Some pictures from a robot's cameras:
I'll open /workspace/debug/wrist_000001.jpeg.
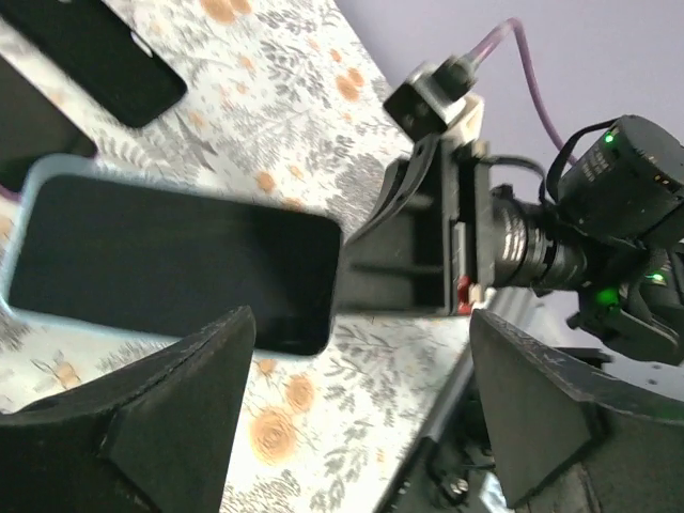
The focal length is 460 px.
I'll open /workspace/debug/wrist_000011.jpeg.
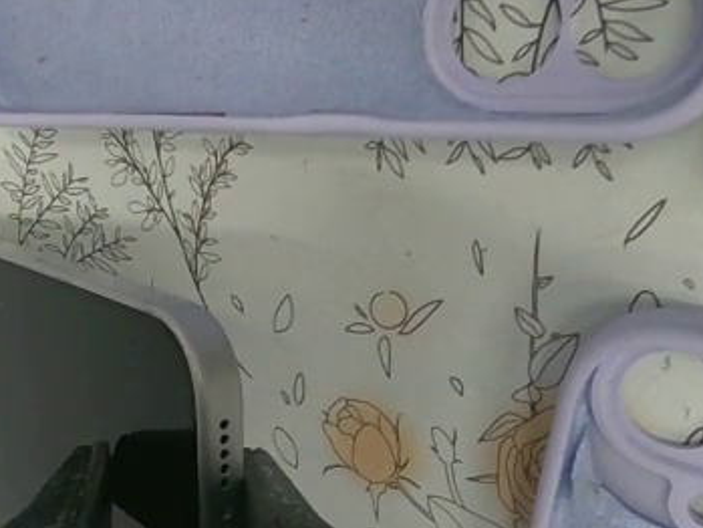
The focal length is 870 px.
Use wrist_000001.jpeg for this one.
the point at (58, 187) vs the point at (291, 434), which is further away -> Between the point at (58, 187) and the point at (291, 434), the more distant from the lens is the point at (291, 434).
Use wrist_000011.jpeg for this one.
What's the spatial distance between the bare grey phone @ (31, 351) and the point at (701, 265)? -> The actual distance between the bare grey phone @ (31, 351) and the point at (701, 265) is close to 0.119 m.
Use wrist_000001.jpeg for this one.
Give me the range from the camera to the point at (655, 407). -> Looking through the camera, the point at (655, 407) is about 0.066 m away.
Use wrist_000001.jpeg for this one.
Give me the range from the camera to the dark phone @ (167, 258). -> The dark phone @ (167, 258) is at a depth of 0.214 m.
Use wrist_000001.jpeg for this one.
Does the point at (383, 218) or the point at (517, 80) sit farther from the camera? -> Given the point at (383, 218) and the point at (517, 80), the farther one from the lens is the point at (517, 80).
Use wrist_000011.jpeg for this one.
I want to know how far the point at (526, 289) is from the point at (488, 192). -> The 3D distance between the point at (526, 289) and the point at (488, 192) comes to 0.018 m.
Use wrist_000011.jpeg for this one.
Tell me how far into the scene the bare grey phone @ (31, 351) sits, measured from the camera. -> The camera depth at the bare grey phone @ (31, 351) is 0.166 m.
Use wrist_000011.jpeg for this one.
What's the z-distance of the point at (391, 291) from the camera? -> The distance from the camera to the point at (391, 291) is 0.165 m.
